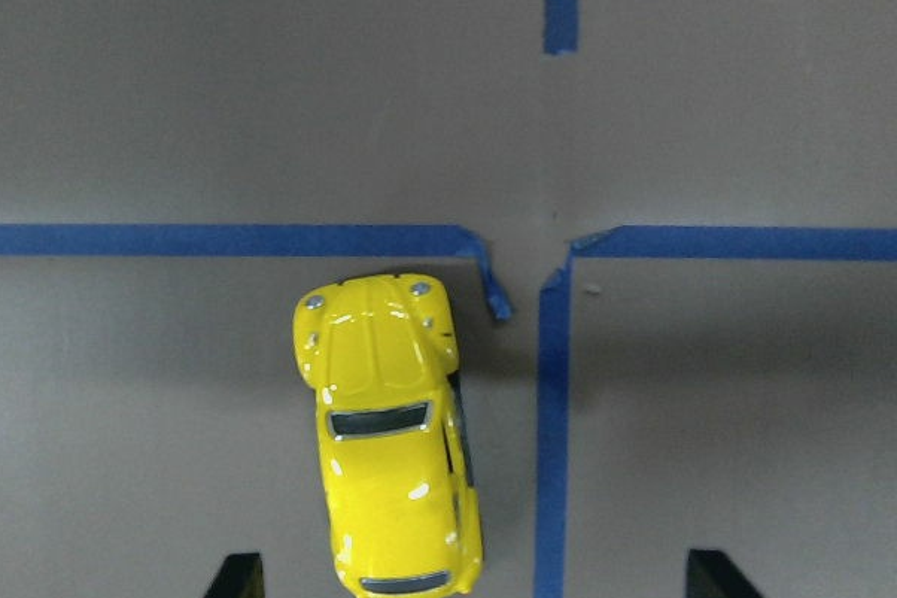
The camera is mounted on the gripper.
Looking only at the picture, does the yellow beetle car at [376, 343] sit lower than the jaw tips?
no

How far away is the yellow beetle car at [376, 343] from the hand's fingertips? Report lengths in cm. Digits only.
6.7

